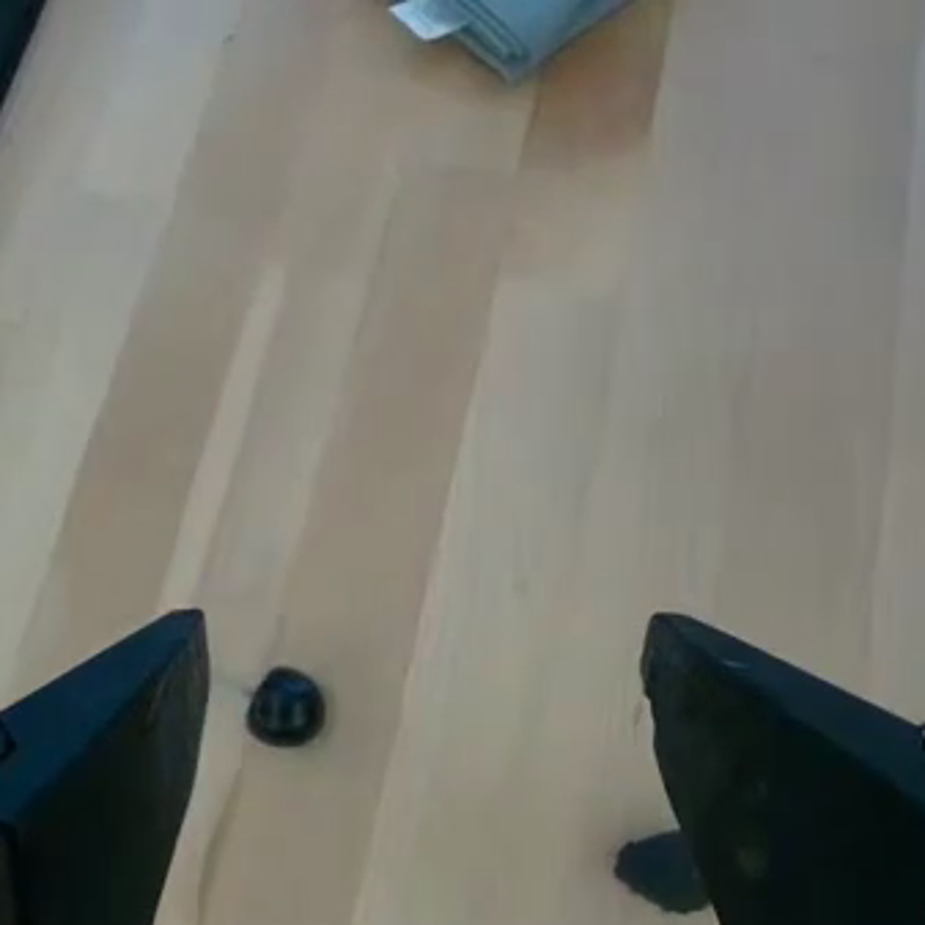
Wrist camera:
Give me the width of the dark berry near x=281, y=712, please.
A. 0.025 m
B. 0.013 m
A
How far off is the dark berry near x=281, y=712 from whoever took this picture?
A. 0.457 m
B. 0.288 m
B
